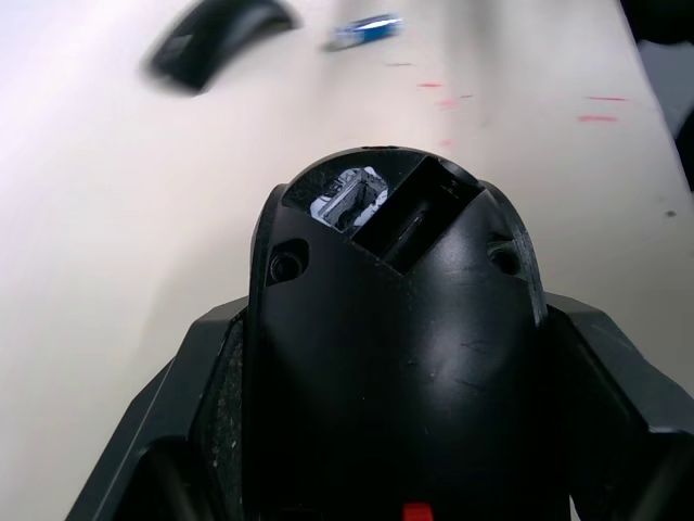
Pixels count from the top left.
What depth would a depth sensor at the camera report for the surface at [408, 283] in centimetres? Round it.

8

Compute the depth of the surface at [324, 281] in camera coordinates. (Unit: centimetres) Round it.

8

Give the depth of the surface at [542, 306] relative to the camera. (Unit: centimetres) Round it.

8

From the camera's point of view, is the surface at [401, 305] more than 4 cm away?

yes

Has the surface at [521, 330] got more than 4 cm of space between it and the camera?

yes

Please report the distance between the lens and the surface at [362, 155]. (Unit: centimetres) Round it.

9

